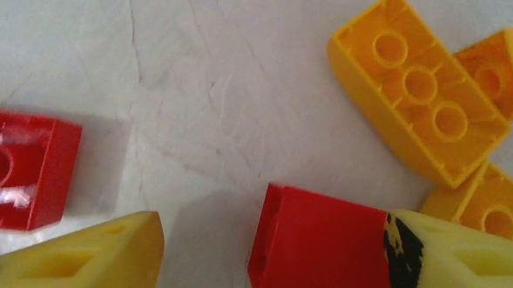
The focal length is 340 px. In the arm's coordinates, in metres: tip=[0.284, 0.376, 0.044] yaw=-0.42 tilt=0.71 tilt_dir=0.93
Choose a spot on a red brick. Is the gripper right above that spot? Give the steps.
Red brick: at (320, 252)
Going straight down, the gripper lands at: (273, 229)
Offset right in the picture ≈ 0.011 m
Offset up in the picture ≈ -0.006 m
Picture right, in the arm's axes = (cos(yaw), sin(yaw)) = (cos(-0.42), sin(-0.42)) = (0.913, -0.408)
Picture up, in the arm's axes = (-sin(yaw), cos(yaw)) = (0.408, 0.913)
Move = offset right × picture right + offset up × picture up = 0.011 × (0.913, -0.408) + (-0.006) × (0.408, 0.913) = (0.008, -0.010) m
New position = tip + move = (0.284, 0.376) + (0.008, -0.010) = (0.292, 0.366) m
Length of the move = √(0.008² + (-0.010)²) = 0.013 m
Lined up (within 0.02 m)? 0.013 < 0.02, so yes
